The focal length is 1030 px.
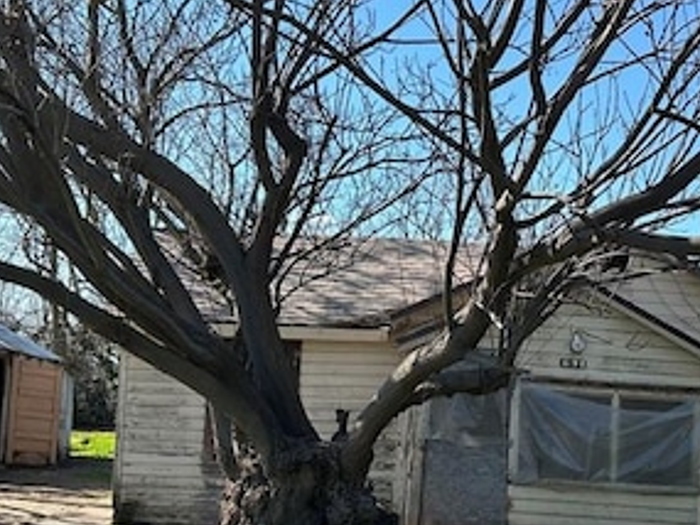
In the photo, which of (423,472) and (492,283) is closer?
(492,283)

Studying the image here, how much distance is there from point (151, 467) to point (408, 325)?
3885mm

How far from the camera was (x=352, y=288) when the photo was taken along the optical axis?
14.8 metres

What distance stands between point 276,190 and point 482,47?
9.99 feet

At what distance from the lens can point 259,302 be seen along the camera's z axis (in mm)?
8498

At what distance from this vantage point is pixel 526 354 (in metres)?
12.5

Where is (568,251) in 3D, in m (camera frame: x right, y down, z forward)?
(1.38, -0.07, 6.41)

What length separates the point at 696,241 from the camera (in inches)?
237

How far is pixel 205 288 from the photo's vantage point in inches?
578

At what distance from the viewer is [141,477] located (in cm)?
1376

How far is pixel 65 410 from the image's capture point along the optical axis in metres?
24.6

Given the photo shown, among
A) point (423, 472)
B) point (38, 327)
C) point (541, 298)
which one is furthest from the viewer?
point (38, 327)

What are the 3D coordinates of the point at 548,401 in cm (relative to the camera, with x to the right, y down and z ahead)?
(240, 167, 1218)

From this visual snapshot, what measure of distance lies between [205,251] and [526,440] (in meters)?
4.76

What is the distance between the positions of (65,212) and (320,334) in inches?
256

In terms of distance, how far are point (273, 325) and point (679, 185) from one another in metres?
3.72

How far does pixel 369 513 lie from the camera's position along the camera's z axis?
26.4 feet

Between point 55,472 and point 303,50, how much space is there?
1614 centimetres

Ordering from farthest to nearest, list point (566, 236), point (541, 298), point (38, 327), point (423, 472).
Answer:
point (38, 327) → point (423, 472) → point (541, 298) → point (566, 236)

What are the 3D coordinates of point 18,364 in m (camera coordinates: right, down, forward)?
(-6.47, 2.09, 21.58)

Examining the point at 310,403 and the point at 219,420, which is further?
the point at 310,403

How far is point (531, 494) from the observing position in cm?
1202

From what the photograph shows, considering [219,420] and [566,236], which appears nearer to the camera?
[566,236]
